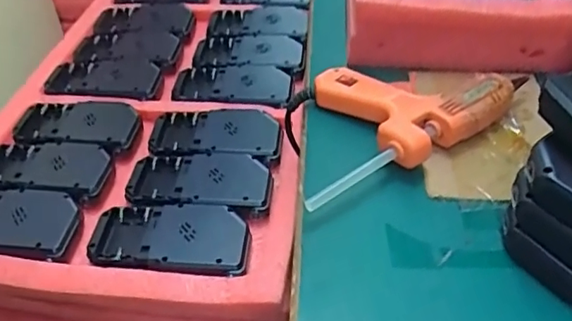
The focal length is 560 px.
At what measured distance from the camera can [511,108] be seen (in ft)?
1.34

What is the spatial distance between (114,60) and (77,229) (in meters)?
0.24

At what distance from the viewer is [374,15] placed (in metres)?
0.43

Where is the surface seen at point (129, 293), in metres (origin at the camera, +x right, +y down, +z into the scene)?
(-0.108, 0.092, 0.384)

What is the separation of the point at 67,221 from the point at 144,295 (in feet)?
0.28

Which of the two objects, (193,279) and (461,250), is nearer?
(461,250)

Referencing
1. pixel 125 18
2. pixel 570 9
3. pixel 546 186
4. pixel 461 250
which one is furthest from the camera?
pixel 125 18

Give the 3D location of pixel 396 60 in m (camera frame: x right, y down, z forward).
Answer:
(0.093, -0.084, 0.468)

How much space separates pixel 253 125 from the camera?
50.1 cm

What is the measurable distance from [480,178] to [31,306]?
373 millimetres

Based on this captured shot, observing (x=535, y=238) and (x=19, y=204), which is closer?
(x=535, y=238)

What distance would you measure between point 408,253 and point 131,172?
0.27 metres

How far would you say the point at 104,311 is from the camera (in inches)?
17.35

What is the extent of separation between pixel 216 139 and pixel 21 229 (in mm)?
170

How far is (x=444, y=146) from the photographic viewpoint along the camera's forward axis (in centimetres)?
38.0

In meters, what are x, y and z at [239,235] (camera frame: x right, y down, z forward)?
(-0.033, 0.054, 0.401)

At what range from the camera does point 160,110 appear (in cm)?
53.4

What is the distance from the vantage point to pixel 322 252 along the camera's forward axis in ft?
1.07

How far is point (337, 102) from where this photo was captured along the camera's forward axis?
0.41 meters

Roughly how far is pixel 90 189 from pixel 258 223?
0.458ft

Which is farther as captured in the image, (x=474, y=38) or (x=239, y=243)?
(x=474, y=38)

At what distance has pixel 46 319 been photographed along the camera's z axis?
47.7 cm

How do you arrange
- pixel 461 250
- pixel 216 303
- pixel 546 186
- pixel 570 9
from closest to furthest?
1. pixel 546 186
2. pixel 461 250
3. pixel 216 303
4. pixel 570 9
